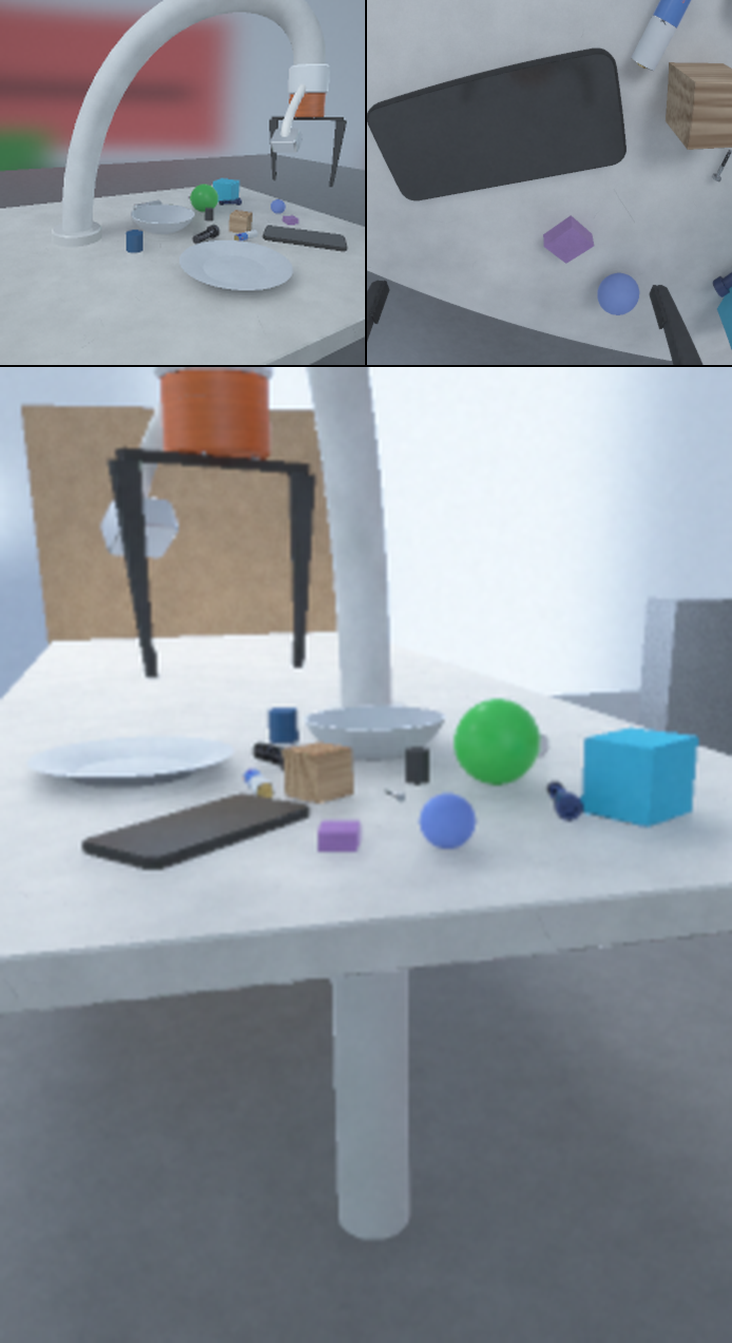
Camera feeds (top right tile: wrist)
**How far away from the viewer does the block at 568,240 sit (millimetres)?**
232

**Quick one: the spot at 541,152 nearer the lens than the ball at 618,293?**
Yes

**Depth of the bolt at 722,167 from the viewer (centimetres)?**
21.3

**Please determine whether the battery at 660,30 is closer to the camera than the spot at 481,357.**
Yes

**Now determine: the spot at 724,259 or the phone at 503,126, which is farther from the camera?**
spot at 724,259

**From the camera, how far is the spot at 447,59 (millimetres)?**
172

